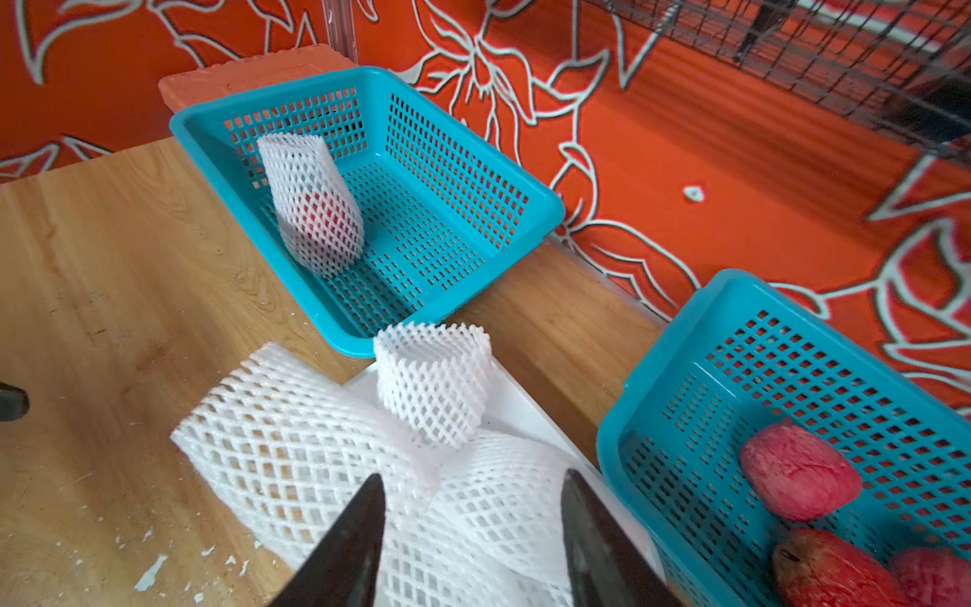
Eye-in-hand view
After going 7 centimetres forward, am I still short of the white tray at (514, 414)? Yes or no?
yes
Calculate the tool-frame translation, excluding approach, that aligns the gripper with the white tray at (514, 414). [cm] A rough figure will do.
Go 3 centimetres to the right and 12 centimetres down.
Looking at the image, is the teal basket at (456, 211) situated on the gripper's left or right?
The teal basket at (456, 211)? left.
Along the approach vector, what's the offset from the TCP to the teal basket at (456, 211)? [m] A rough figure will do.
0.40 metres in the pointing direction.
